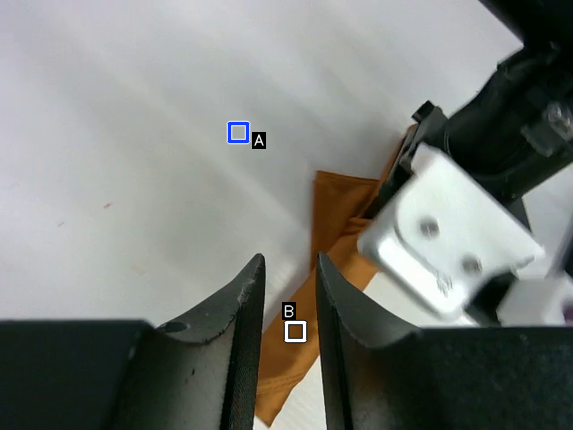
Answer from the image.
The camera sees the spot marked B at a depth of 25.2 centimetres.
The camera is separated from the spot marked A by 27.4 centimetres.
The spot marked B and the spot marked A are 15.7 centimetres apart.
